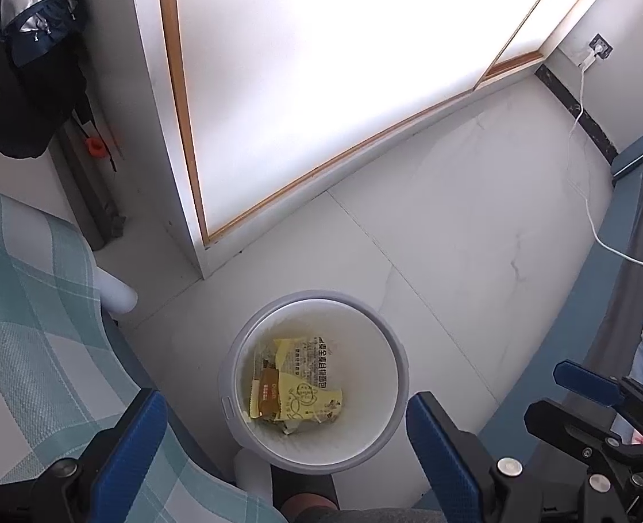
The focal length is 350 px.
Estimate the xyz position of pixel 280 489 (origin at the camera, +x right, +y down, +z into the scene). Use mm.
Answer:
(-50, 313, 415)

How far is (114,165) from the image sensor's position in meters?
0.58

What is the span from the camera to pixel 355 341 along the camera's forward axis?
422mm

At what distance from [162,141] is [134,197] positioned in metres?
0.41

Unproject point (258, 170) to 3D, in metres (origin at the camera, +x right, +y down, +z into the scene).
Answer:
(-0.078, -0.117, 0.442)

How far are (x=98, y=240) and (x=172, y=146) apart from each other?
409mm

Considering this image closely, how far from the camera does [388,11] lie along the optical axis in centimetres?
31.7

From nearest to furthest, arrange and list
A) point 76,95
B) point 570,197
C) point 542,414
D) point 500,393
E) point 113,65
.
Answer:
point 542,414 → point 113,65 → point 76,95 → point 500,393 → point 570,197

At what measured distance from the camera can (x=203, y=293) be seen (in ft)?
1.84

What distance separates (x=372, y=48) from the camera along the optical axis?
1.212 ft

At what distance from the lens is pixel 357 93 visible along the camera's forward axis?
1.478 ft

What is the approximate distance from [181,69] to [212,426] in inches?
19.40

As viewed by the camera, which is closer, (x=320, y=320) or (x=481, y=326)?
(x=320, y=320)

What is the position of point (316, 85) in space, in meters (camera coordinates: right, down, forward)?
(-0.001, -0.200, 0.368)

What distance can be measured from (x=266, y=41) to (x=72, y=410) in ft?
1.02

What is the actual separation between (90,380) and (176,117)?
21.6 centimetres

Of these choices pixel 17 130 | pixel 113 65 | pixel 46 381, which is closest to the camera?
pixel 46 381

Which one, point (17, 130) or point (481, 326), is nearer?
point (17, 130)

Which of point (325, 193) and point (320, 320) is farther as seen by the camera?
point (325, 193)

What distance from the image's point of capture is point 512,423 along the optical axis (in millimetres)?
507

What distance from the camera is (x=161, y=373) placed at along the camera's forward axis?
50.4cm

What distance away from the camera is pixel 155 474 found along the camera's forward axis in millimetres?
213

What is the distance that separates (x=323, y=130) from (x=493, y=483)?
1.567 feet
